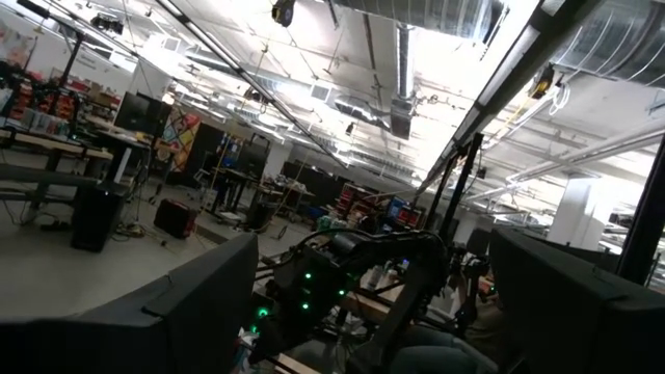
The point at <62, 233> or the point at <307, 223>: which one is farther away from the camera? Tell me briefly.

The point at <307, 223> is the more distant one.

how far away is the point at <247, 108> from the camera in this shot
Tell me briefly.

The camera is 5.77 m from the point at <247, 108>.

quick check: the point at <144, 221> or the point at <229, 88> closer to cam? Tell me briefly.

It looks like the point at <144, 221> is nearer.

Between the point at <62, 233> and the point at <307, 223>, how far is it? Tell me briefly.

Around 3.39 m.

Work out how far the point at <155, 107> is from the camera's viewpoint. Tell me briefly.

The camera is 4.23 m from the point at <155, 107>.

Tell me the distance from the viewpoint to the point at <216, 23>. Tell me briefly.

Around 4.74 m.

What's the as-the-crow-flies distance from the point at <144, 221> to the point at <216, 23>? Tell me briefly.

They're about 2.91 m apart.

